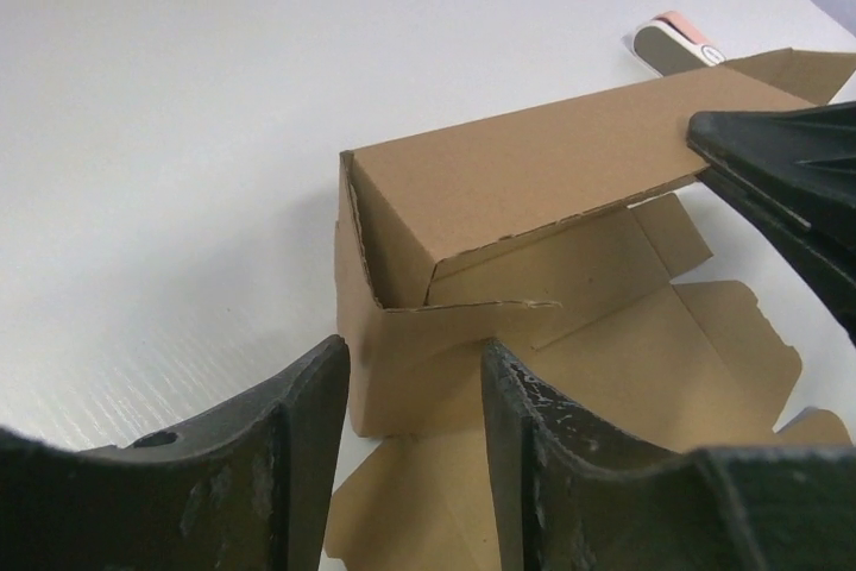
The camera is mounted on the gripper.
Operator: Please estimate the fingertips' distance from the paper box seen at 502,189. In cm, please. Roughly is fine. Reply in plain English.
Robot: The distance from the fingertips to the paper box seen at 502,189 is 5 centimetres.
